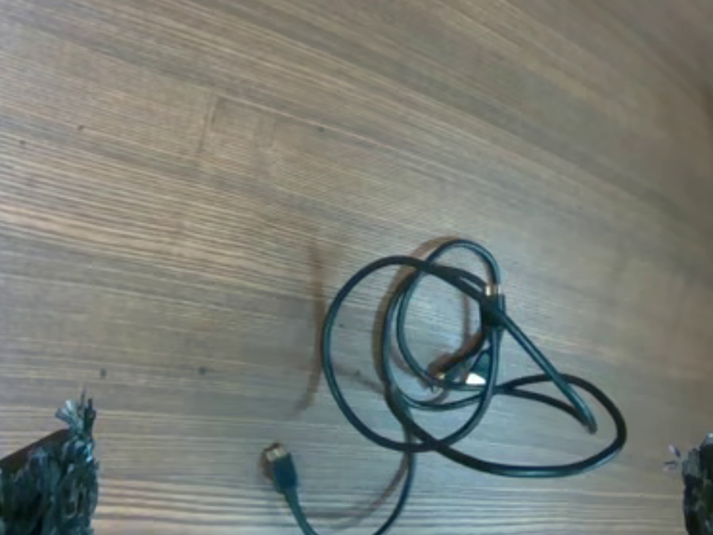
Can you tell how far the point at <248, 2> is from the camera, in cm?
It's about 35.9 centimeters away.
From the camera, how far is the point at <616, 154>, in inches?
Close to 20.5 inches.
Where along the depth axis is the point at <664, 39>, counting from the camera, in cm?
About 53.5 centimeters from the camera.
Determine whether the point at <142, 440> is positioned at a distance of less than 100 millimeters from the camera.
No.
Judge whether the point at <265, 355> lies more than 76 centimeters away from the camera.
No.
